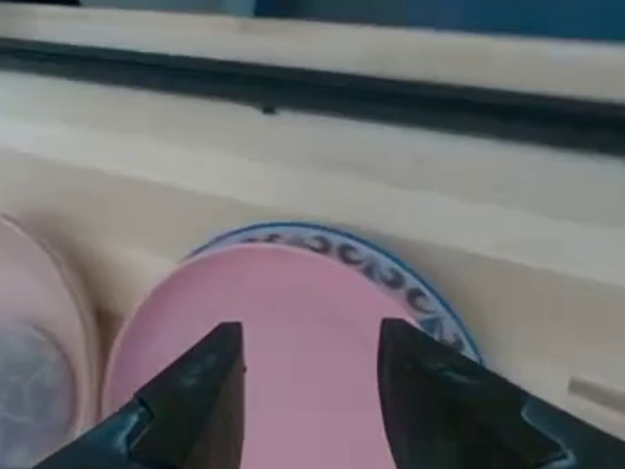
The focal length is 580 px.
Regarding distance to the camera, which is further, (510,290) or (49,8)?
(49,8)

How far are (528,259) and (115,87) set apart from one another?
9.85 inches

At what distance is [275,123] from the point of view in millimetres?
305

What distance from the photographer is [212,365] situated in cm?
8.0

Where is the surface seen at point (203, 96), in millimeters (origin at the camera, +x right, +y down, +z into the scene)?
(-61, -77, 320)

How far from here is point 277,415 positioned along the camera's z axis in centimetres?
30.9

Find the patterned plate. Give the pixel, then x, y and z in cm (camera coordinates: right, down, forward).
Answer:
[408, 290], at (4.4, 2.6, 27.4)

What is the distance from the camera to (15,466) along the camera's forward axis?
30.1 centimetres

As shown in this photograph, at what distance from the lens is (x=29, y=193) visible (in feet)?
1.241

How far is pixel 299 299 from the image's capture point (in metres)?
0.299

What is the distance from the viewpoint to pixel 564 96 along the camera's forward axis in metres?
0.251

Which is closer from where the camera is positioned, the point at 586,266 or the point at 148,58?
the point at 586,266

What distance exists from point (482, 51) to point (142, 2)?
19.3cm

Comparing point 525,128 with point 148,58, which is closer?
point 525,128

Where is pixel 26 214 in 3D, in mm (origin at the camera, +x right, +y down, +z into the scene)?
(-195, -14, 380)

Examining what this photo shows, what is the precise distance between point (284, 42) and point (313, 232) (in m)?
0.098

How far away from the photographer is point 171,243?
33.4cm

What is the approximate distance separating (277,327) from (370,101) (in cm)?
12.3
